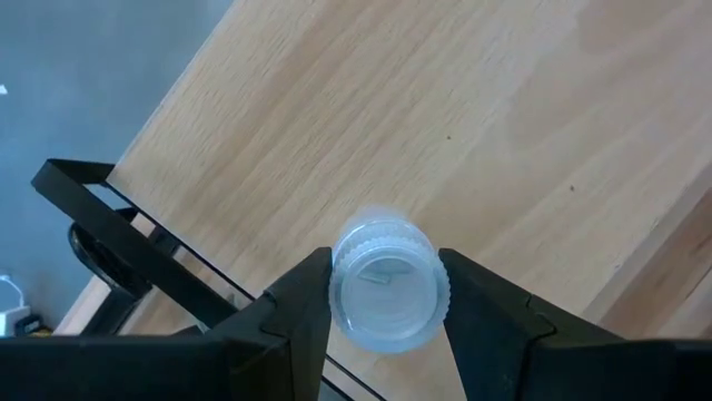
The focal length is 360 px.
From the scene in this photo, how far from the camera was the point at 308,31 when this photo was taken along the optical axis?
0.482 feet

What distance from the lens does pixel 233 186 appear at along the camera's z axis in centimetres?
15.2

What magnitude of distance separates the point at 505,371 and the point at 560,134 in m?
0.112

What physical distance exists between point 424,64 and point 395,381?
133 mm

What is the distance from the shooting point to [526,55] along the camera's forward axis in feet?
0.473

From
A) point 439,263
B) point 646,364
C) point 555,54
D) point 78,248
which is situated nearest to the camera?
point 646,364

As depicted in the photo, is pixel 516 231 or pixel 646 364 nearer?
pixel 646 364

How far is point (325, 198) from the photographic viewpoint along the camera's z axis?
151 millimetres

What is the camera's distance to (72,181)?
123 millimetres

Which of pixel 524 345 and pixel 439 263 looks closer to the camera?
pixel 524 345

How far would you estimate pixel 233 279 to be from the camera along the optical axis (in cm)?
15.4

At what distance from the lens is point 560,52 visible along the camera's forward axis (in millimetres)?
143

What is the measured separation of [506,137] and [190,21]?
127.2 cm

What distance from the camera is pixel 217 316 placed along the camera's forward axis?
122mm

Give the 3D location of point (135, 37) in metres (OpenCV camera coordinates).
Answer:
(-0.714, -0.531, 1.140)

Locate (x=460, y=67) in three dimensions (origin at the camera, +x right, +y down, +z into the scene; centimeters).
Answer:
(4.1, -5.5, 14.6)

